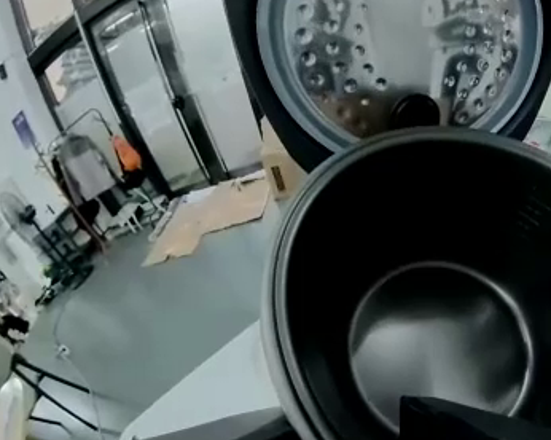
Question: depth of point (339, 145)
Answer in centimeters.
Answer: It's about 21.3 cm away.

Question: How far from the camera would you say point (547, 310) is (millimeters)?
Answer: Maybe 84 mm.

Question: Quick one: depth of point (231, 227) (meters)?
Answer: 2.322 m from the camera.

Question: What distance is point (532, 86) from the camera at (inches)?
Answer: Roughly 5.3 in from the viewpoint.

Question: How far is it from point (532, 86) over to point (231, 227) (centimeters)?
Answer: My estimate is 228.1 cm.

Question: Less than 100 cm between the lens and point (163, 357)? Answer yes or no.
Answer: no

